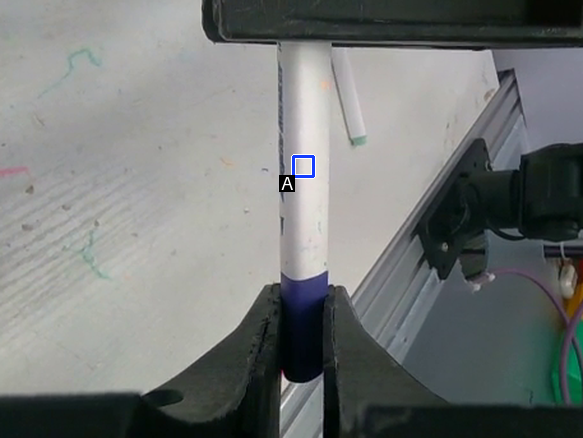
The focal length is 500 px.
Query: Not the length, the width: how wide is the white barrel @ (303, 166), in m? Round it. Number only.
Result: 0.01
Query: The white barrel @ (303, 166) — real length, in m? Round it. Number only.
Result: 0.06
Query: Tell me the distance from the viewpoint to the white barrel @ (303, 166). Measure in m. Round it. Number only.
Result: 0.12
